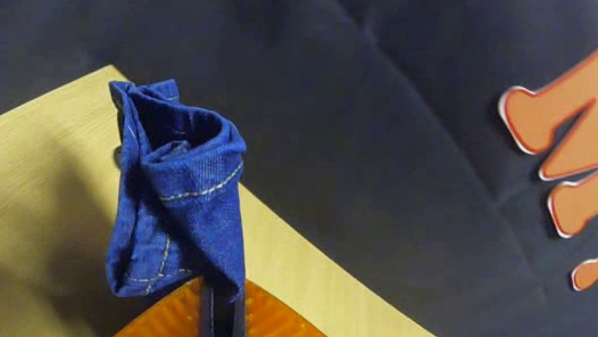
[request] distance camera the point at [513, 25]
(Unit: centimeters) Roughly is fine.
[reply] Maybe 38 centimeters.
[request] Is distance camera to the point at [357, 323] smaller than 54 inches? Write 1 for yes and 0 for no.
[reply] 1
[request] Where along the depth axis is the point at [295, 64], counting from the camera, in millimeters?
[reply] The point at [295, 64] sits about 489 millimeters away.
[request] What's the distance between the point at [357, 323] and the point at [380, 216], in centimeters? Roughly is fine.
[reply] Looks like 26 centimeters.
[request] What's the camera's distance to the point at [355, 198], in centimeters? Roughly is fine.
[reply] Somewhere near 61 centimeters.
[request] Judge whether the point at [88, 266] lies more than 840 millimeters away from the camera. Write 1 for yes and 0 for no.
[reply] 0
